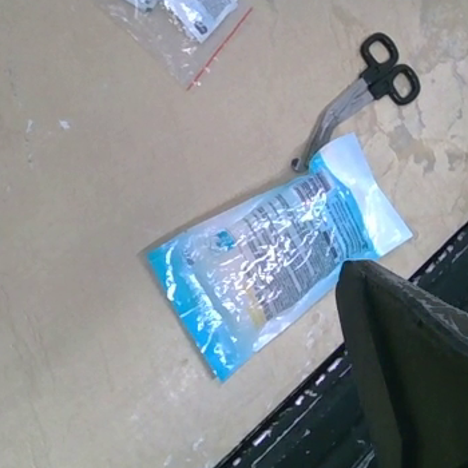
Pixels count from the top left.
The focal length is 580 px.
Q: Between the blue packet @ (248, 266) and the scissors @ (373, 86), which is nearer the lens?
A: Going with the blue packet.
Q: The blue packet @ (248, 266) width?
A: Best guess: 8cm.
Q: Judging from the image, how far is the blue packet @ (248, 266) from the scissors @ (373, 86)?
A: Looks like 18cm.
